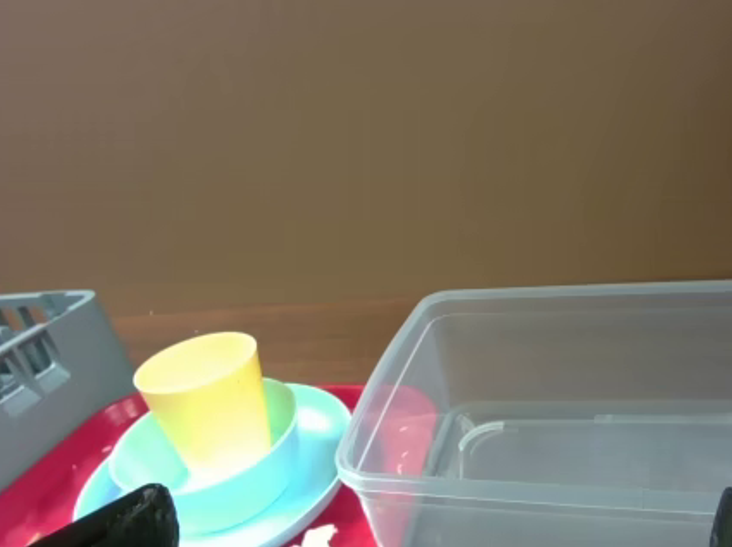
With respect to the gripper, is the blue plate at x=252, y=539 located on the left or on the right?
left
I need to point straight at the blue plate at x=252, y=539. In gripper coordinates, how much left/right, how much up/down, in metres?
0.113 to the left; 0.186 down
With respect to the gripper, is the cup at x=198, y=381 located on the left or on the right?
left
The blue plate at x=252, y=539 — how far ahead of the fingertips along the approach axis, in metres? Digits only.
0.166
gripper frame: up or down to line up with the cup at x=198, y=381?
down
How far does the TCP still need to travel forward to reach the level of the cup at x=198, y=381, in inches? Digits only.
9.1
